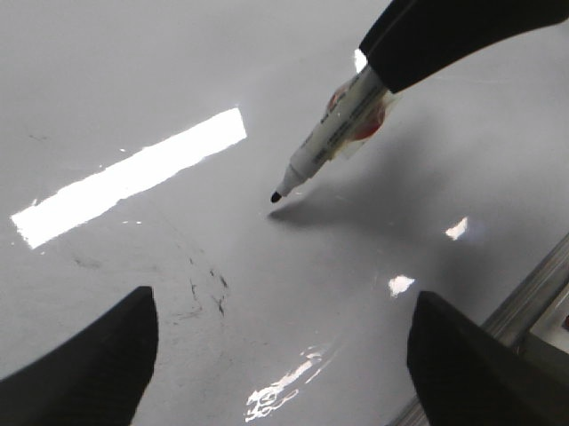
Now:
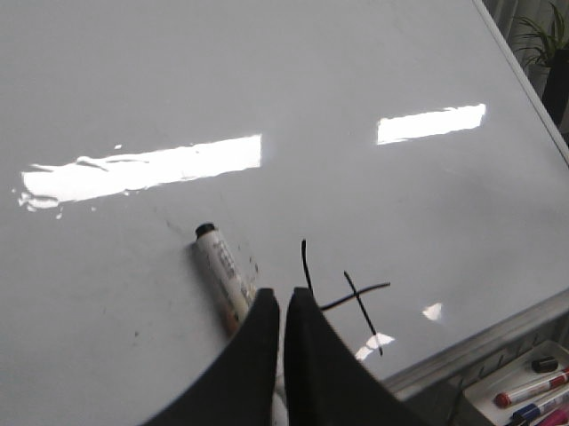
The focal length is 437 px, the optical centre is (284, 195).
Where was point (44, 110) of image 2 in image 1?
out of view
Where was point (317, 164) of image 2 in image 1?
[272, 117]
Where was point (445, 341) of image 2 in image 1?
[500, 292]
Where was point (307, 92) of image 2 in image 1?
[232, 27]
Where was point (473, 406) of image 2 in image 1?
[544, 342]
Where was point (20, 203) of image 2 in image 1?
out of view
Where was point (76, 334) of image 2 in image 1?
out of view
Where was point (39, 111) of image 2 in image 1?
out of view
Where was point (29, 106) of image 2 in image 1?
out of view
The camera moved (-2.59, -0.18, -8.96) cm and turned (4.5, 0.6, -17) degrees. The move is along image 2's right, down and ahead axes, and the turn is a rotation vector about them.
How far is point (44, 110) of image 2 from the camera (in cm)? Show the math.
Match in image 1: out of view, so can't triangulate
Estimated depth ≈ 27.3 cm
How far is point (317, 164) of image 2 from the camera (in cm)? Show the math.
Match in image 1: (272, 117)
Lens distortion: small
Corrected for the turn = (272, 117) rotated by (-4.5, -0.6, 17) degrees = (286, 151)
Disparity in x = 286 − 317 = -31 px
Pixels from centre = 286 − 284 = 2 px
Depth = (focal length × move right − pixels from centre × move ahead) ÷ disparity = (437 × (-2.59) − 2 × (-8.96)) ÷ (-31) = (-1131.83 − (-17.92)) ÷ (-31) = -1113.91 ÷ (-31) = 35.9 cm
